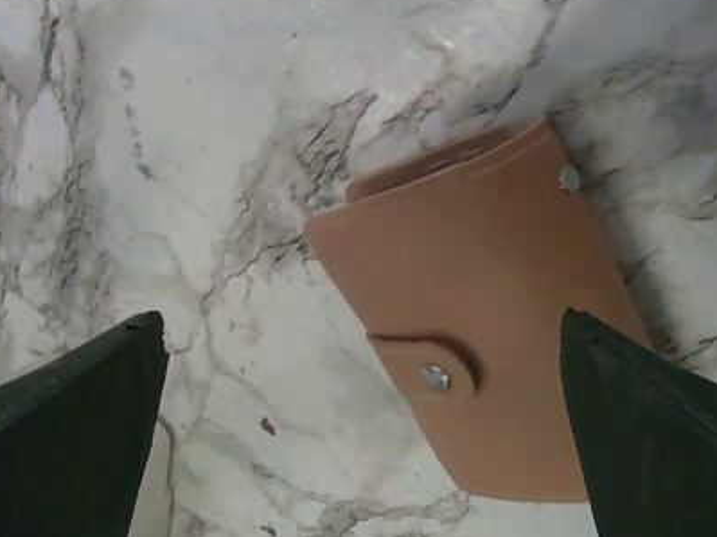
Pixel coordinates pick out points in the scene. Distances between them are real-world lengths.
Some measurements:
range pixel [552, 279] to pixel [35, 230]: 258 millimetres
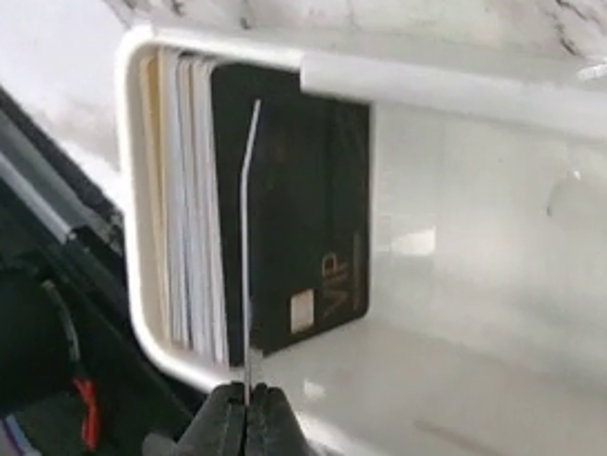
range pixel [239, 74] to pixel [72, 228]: 197 millimetres
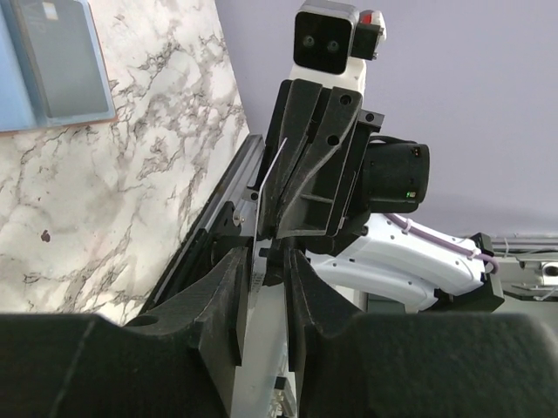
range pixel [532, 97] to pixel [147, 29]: 599 millimetres
